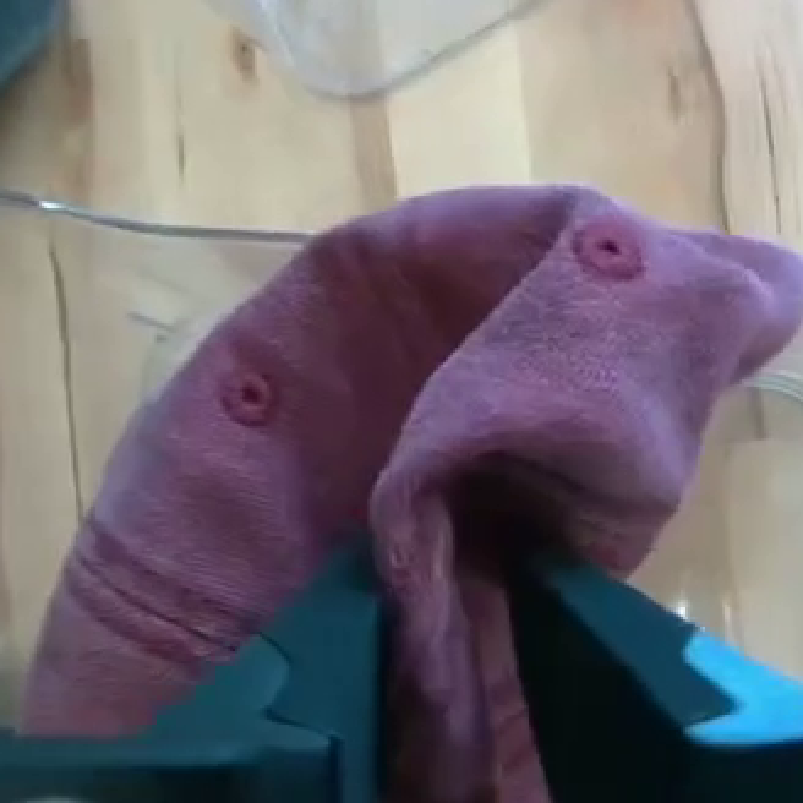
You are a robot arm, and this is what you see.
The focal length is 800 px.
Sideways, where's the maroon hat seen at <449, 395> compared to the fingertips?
Measured left/right from the fingertips, the maroon hat seen at <449, 395> sits 0.3 cm to the left.
